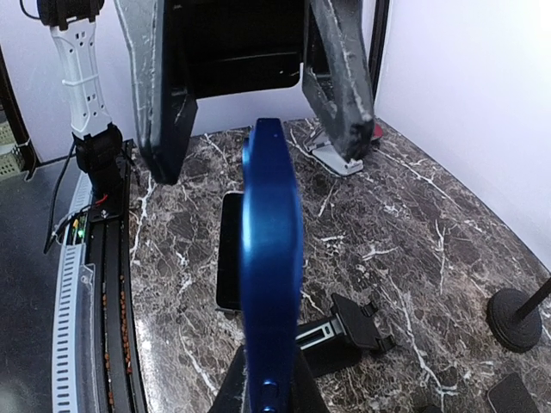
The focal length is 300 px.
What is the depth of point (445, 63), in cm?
56.8
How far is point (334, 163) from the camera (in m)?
0.613
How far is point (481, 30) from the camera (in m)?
0.441
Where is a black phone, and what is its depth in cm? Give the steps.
Location: (228, 298)
Opposite edges: (228, 309), (230, 192)
Size in pixels = √((230 - 228)² + (309 - 192)²) = 117 px
Real size ≈ 14.4 cm
Depth = focal length × real size / size in pixels = 300 × 14.4 / 117 = 36.9 cm
